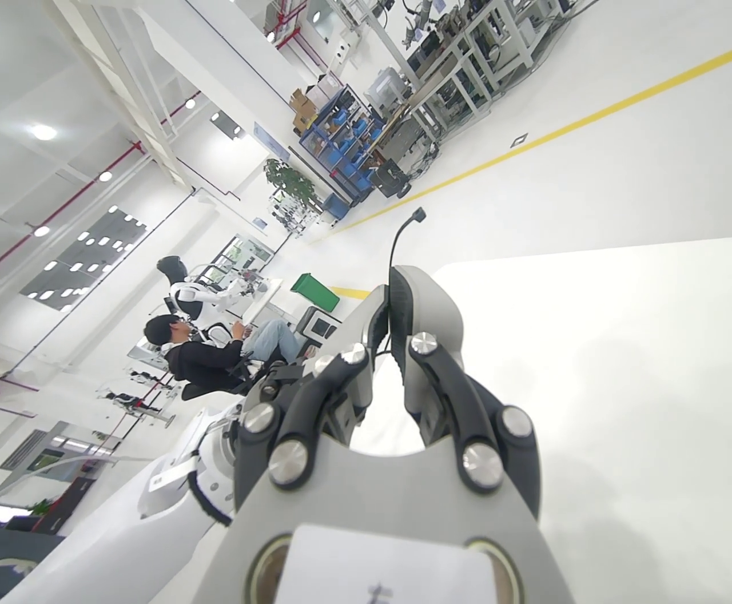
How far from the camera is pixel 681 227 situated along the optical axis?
921 mm

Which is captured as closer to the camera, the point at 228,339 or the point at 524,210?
the point at 524,210

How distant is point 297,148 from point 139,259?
402.0 cm

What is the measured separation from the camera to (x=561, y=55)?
2513 mm

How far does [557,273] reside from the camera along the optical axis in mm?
369

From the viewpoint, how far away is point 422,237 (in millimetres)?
2368

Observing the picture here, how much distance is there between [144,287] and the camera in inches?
206.61

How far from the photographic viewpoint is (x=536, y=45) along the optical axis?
280.2cm

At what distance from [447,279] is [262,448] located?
0.51 m

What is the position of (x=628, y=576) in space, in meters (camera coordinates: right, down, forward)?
(0.171, 0.209, 0.178)

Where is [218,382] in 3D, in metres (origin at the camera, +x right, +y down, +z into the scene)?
(-1.185, 0.705, 1.784)

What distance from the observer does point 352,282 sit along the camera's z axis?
113.30 inches

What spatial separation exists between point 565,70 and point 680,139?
1.74m

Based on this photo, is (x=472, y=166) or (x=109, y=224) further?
(x=109, y=224)

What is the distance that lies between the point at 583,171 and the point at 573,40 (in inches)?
87.13

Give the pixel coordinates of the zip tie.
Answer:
(394,246)

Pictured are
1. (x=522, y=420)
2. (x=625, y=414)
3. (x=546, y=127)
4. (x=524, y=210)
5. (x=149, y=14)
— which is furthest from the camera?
(x=149, y=14)

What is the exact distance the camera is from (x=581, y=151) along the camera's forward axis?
1.53 metres

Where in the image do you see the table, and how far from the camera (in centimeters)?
[600,342], 28.1 centimeters
